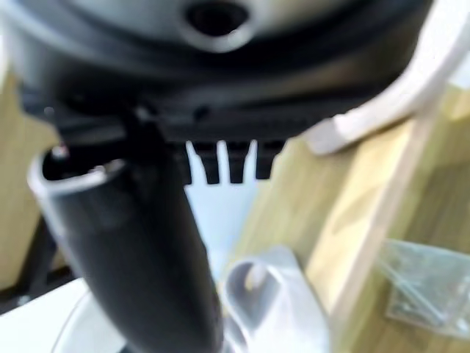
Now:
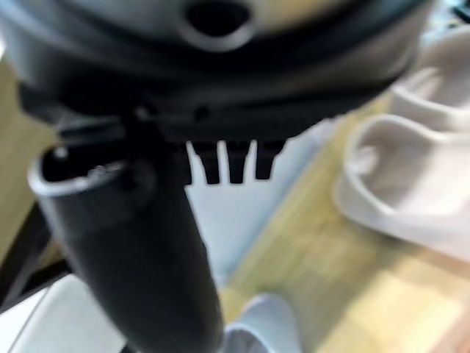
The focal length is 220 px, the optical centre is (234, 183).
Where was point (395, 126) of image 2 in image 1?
hidden
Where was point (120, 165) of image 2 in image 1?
on the gripper
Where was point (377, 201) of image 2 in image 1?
hidden
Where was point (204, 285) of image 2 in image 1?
on the gripper
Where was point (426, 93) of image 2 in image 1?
hidden
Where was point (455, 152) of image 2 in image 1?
hidden
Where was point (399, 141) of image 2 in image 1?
hidden
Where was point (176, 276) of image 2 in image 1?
on the gripper
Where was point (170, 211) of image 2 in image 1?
on the gripper
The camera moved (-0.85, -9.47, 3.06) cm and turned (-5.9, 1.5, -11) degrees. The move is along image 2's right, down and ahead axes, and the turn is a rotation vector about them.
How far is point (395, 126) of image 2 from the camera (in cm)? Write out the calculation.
Match in image 1: hidden, so can't triangulate
Depth: about 21.7 cm
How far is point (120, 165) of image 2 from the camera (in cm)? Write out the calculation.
Match in image 1: it moves with the camera, so can't triangulate
Depth: about 5.4 cm
